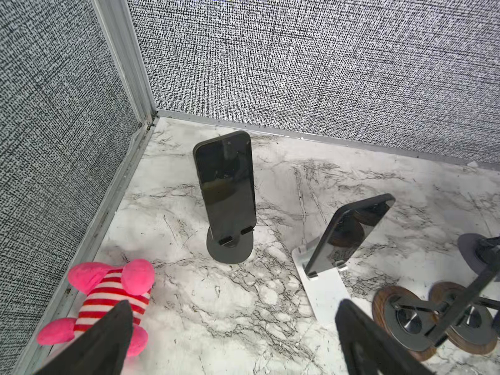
Input: how far away is the white stand at column 327, row 292 from the camera in this shot
[centimeters] Answer in JSON.
Output: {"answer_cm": 33.3}
Input: How far must I translate sideways so my jaws align with the black round stand at column 229, row 250? [centimeters] Answer in JSON. Positive means right.
Output: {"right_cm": -0.3}
Input: Is the pink striped plush at column 109, row 292 positioned to the left or right of the gripper in this frame? Answer in JSON.
Output: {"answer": "left"}
Input: How deep is the pink striped plush at column 109, row 292 relative to the fingertips, in the gripper's pointing direction? [centimeters] Answer in JSON.
Output: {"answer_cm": 12.1}
Input: Left/right offset of the white stand at column 327, row 292 with respect to the end effector? [centimeters] Answer in JSON. Use signs: + is right.
Output: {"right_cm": 15.1}
